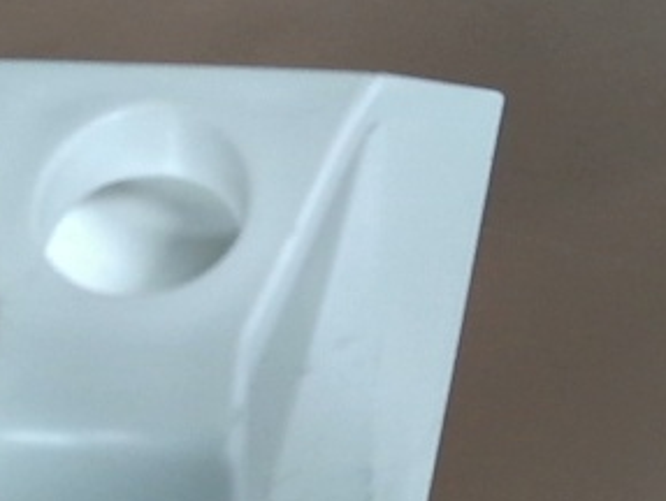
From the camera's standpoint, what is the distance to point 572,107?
16.75 inches

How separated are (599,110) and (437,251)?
333 millimetres

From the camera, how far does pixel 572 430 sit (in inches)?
17.76

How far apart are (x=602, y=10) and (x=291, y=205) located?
0.36 m

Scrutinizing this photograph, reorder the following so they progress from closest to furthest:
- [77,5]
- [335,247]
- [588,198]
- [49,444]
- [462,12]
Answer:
[49,444] → [335,247] → [77,5] → [462,12] → [588,198]

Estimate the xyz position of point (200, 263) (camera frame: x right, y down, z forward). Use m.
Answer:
(-0.015, 0.001, 0.103)

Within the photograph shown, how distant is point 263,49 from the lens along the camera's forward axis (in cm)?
39.0

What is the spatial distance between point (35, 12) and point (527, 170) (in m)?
0.23

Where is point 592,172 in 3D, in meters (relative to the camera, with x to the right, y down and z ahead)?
(0.120, -0.036, 0.432)

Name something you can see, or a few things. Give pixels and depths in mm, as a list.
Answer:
- cup [216,395]: 92 mm

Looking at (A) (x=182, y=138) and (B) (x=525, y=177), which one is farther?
(B) (x=525, y=177)

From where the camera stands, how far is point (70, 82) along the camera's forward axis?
103mm

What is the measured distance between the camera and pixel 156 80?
0.341 ft

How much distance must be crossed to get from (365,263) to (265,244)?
0.02 meters

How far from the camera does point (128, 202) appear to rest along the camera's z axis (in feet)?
0.34

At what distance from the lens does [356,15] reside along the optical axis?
397 millimetres

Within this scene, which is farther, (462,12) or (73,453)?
(462,12)

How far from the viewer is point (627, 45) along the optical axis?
0.43 metres
